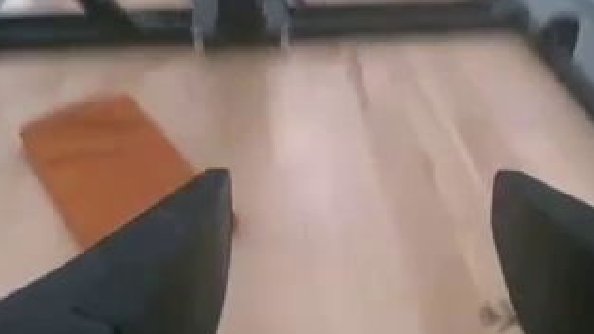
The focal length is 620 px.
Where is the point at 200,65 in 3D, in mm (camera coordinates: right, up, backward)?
(-115, 121, -723)

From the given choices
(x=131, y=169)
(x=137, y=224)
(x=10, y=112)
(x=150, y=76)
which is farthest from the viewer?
(x=150, y=76)

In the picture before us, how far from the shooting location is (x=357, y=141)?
2.009 ft

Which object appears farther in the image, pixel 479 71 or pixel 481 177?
pixel 479 71

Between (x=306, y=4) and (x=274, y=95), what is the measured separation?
7.96 inches

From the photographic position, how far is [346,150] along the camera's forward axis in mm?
601

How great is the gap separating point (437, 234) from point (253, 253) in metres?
0.151

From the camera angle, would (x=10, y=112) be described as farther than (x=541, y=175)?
Yes

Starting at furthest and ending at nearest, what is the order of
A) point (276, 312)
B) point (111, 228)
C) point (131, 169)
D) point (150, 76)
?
1. point (150, 76)
2. point (131, 169)
3. point (111, 228)
4. point (276, 312)

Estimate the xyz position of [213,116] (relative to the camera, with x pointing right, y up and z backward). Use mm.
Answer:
(-87, 53, -643)

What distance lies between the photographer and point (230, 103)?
66.3cm

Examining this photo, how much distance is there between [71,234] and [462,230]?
1.054ft

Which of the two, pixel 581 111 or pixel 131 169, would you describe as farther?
pixel 581 111

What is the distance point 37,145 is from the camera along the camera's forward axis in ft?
1.909

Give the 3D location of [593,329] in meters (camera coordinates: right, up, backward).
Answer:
(0.036, -0.019, -0.076)

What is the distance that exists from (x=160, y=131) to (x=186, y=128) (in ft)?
0.115

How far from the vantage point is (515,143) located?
0.611 m

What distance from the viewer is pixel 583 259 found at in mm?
78

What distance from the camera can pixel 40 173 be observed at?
0.559 m

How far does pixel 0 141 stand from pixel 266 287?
1.065 feet

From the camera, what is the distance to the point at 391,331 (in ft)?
1.451

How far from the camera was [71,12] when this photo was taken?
0.792m

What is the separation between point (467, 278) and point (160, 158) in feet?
0.948
